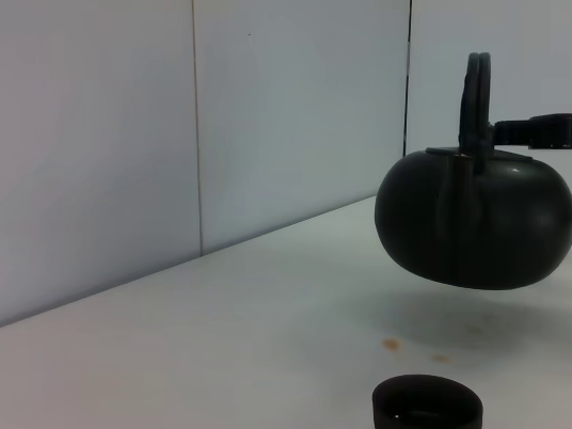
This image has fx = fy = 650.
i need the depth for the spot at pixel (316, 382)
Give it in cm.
39.2 cm
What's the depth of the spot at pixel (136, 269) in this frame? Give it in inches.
23.2 in
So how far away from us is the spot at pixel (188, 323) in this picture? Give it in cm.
48.2 cm
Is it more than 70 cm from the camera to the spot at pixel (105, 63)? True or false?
false
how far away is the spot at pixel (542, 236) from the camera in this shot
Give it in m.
0.371 m
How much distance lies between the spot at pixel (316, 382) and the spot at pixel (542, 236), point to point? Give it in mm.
157 mm
